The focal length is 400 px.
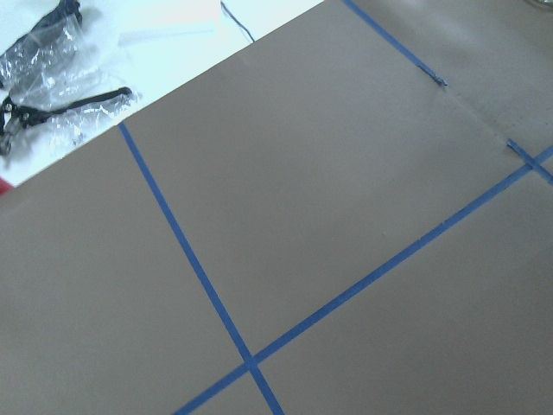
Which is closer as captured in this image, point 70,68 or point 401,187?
point 401,187

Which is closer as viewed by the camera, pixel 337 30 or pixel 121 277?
pixel 121 277

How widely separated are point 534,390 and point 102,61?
0.885 meters

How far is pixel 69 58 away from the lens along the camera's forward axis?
816 mm

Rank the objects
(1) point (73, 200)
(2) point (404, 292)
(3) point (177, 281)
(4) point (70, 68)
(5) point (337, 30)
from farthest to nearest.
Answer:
(4) point (70, 68), (5) point (337, 30), (1) point (73, 200), (3) point (177, 281), (2) point (404, 292)

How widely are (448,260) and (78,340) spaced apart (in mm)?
440

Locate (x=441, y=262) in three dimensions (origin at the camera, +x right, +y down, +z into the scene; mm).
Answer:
(183, 59, 449)

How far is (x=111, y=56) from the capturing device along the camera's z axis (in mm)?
822

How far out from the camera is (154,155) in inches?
22.53

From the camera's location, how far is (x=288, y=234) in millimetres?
491

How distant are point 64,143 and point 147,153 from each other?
0.844ft

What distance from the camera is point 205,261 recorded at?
494mm

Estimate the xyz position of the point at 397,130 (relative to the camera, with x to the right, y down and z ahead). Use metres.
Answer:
(0.158, -0.103, 0.527)

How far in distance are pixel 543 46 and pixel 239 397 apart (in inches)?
23.45

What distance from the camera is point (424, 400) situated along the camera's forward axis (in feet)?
1.297

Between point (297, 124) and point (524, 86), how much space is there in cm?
30.0

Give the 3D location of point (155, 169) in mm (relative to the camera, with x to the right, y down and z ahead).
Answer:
(-170, -57, 563)

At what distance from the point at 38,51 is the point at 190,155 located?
0.505 metres

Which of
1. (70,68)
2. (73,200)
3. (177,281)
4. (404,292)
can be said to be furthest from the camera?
(70,68)

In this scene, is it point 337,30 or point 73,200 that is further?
point 337,30

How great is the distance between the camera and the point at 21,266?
531mm

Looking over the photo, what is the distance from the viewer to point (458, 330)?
0.417 m

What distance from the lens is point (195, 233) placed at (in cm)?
51.2
